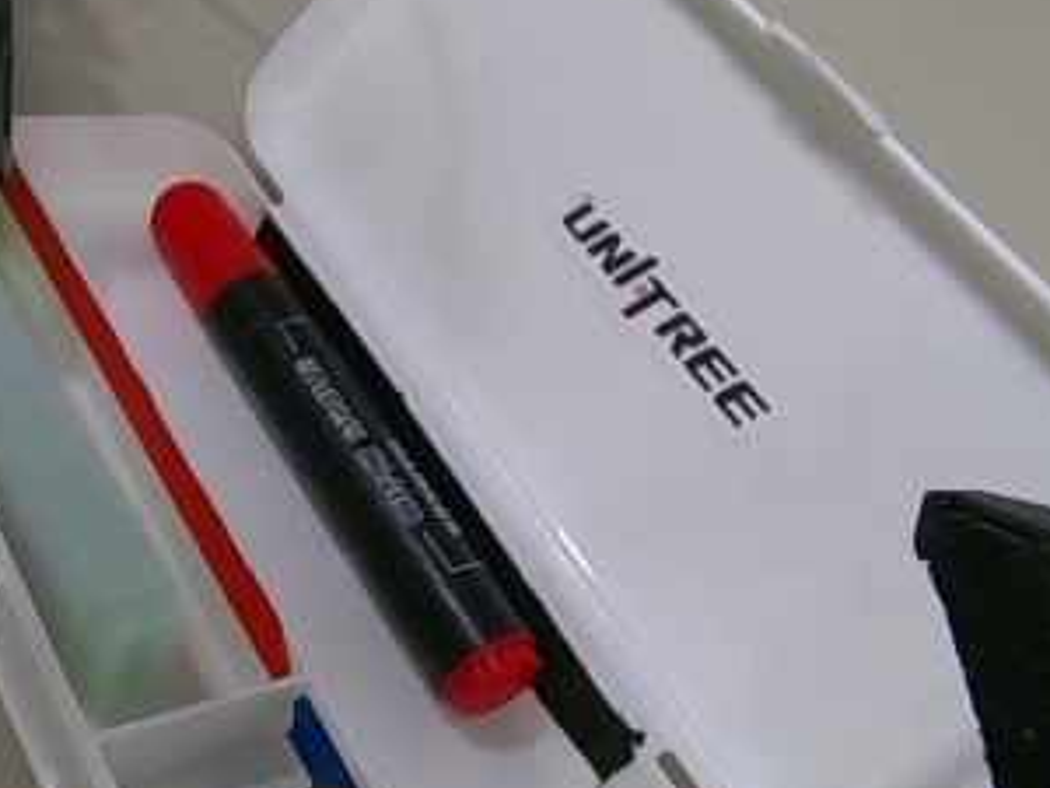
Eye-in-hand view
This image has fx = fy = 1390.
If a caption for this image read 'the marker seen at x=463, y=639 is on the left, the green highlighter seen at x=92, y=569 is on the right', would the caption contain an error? Yes.
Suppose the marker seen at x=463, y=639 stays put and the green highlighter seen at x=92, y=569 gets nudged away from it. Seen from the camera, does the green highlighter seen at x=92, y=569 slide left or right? Left.
